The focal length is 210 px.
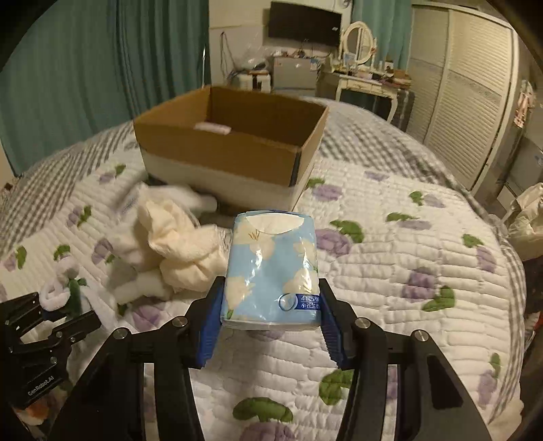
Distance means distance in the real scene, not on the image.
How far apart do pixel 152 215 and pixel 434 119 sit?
8.547ft

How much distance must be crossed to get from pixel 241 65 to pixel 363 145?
63.64 inches

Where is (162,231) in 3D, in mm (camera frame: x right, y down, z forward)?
(-85, 3, 148)

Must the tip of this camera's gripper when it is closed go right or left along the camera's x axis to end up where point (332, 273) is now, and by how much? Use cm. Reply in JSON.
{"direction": "right", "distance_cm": 5.8}

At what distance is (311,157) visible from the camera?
0.232 metres

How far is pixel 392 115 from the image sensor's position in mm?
1744

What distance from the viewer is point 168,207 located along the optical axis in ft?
0.540

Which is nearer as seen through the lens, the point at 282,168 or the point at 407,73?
the point at 282,168

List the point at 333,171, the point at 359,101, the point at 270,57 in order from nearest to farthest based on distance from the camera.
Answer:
1. the point at 333,171
2. the point at 270,57
3. the point at 359,101

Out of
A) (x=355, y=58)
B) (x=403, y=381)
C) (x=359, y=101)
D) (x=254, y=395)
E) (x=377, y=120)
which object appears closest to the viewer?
(x=403, y=381)

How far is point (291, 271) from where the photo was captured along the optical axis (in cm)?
10.6

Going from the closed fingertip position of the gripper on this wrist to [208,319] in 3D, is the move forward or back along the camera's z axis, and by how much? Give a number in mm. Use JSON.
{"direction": "back", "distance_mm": 51}

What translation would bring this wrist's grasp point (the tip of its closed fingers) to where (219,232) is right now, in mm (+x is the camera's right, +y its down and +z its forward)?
(-46, -32, 51)

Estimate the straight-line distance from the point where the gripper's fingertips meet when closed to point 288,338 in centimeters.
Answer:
6.0

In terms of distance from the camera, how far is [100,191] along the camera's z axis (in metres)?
0.282

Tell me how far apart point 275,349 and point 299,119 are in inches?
12.61

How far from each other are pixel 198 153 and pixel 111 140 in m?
0.404

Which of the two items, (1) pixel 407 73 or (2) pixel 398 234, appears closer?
(2) pixel 398 234

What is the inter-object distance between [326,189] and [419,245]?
0.164 metres

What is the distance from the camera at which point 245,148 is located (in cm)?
18.0

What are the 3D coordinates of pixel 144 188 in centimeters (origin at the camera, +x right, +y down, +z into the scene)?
(-12.4, -3.8, 17.7)

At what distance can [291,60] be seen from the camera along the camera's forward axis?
52.08 inches

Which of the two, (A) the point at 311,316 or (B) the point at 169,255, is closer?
(A) the point at 311,316

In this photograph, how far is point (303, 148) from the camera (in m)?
0.172

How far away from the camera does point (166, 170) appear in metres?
0.232

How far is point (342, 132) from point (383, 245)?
322 mm

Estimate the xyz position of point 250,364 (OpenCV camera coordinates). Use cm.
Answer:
(-1.6, 11.0, 14.3)
